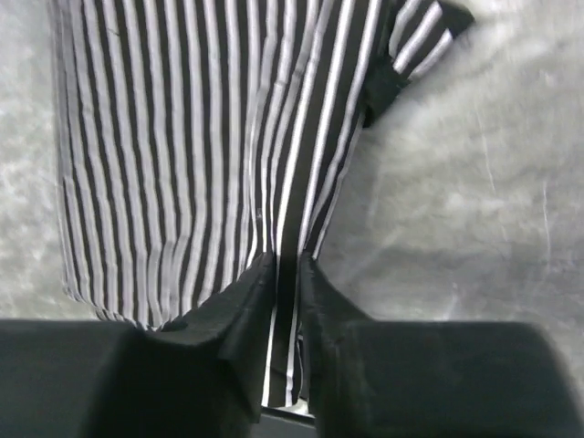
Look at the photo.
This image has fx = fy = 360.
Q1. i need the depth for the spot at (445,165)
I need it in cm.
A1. 15.5 cm

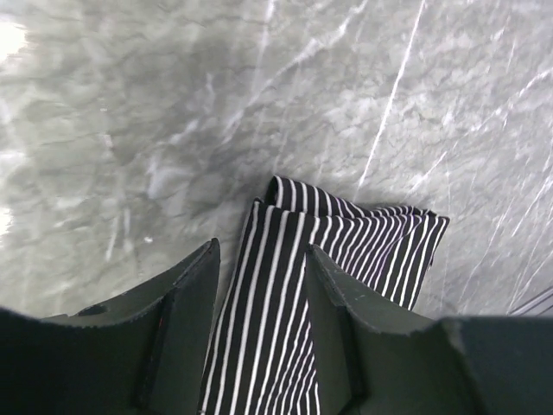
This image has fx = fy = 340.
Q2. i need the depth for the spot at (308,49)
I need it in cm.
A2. 19.4 cm

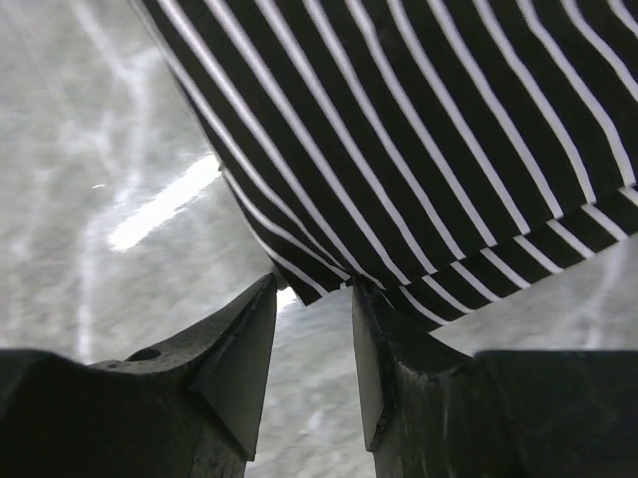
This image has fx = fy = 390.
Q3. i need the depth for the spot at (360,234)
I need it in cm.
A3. 13.9 cm

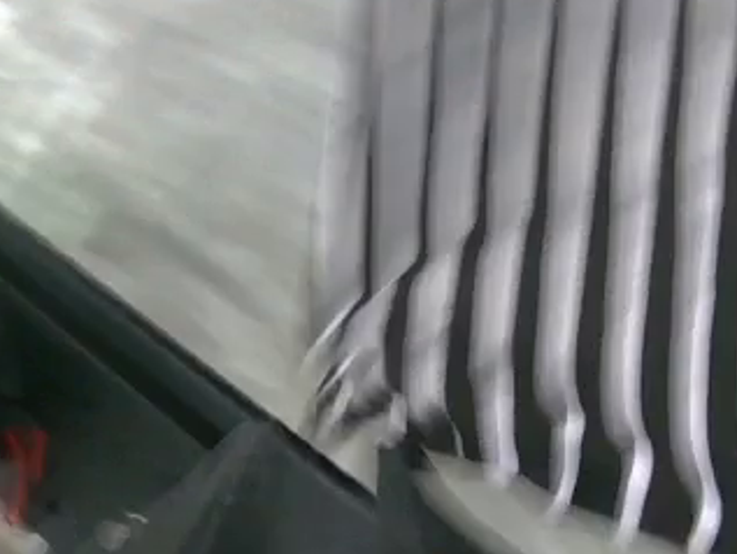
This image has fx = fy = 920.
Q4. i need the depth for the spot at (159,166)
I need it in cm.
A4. 24.1 cm

